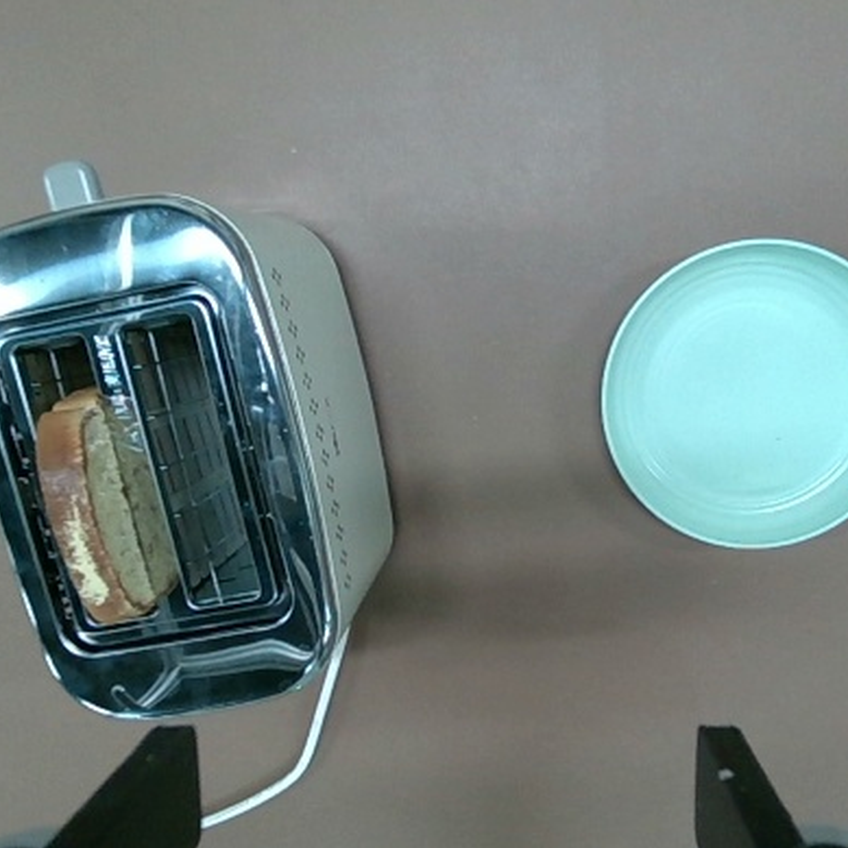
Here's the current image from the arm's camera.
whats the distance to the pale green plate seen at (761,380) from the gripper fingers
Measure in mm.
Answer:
434
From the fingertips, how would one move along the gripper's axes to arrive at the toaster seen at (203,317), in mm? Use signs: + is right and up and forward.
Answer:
[-125, 91, 224]
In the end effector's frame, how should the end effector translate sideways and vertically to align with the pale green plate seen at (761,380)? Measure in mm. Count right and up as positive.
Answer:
[178, 56]
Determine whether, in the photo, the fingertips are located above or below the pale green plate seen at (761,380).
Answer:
below
